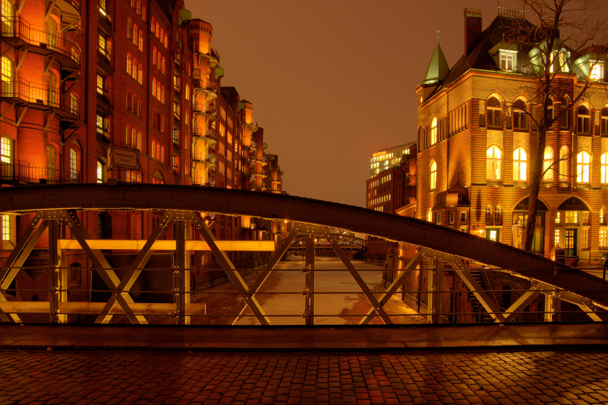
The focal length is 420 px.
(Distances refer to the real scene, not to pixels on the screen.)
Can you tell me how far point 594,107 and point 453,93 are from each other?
957 centimetres

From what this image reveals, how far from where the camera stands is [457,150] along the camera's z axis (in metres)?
29.4

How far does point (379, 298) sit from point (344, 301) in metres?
5.02

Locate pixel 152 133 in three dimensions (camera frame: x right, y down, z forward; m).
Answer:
(-12.13, -5.50, 33.28)

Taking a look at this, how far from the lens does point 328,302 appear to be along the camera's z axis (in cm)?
3791

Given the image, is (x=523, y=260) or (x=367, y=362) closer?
(x=367, y=362)

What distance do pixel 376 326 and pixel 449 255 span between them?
6.66ft

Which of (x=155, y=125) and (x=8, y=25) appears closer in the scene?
(x=8, y=25)

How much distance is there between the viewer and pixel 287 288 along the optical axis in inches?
1943

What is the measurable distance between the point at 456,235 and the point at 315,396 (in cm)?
441

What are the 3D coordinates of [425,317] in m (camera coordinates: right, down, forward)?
(8.15, 7.70, 27.88)

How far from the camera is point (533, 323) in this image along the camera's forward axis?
311 inches

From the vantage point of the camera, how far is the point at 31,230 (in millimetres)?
7742

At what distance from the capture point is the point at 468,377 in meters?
5.44

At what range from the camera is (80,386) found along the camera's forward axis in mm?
5121

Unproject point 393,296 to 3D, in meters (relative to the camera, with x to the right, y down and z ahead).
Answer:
(8.20, 8.64, 38.28)

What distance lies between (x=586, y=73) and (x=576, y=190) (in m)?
8.68

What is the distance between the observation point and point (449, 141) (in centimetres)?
3067

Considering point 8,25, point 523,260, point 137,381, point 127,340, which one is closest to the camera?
point 137,381

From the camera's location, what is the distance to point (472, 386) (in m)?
5.16

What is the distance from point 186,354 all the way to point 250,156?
74740 millimetres

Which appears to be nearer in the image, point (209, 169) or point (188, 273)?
point (188, 273)

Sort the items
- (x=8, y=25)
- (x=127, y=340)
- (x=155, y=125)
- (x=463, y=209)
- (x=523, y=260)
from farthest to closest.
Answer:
(x=155, y=125)
(x=463, y=209)
(x=8, y=25)
(x=523, y=260)
(x=127, y=340)
